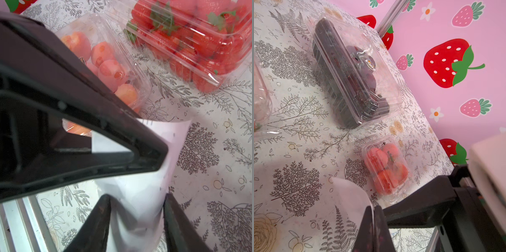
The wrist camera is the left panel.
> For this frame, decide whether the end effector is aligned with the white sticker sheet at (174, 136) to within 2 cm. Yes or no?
No
